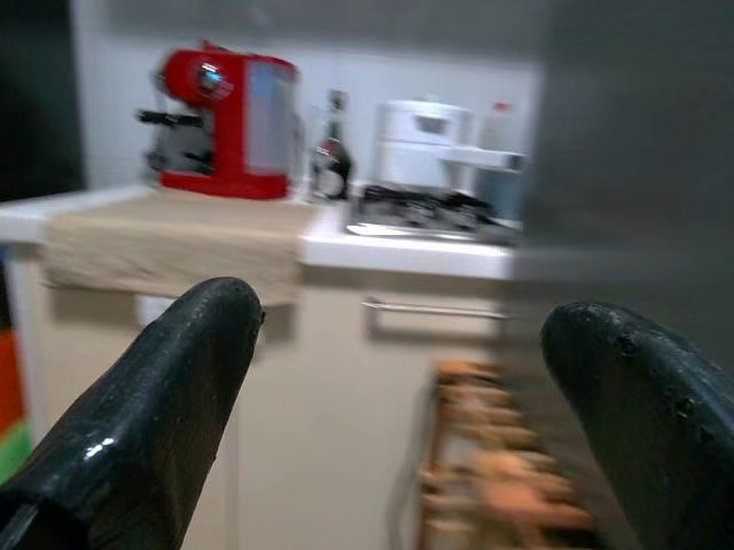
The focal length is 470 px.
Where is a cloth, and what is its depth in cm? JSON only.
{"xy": [164, 241], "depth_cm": 58.7}
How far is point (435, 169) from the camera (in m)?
0.891
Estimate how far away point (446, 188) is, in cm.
90.9
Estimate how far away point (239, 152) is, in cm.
89.0
